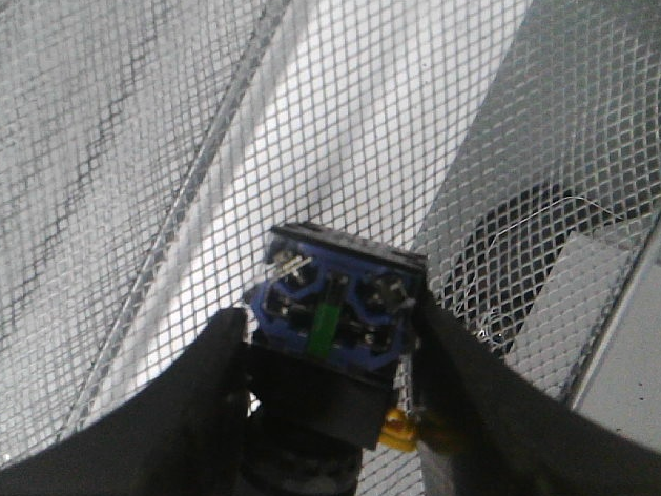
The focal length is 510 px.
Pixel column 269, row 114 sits 0.230 m from the camera.
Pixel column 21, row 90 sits 0.216 m from the camera.
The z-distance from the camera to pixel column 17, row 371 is 0.238 m.
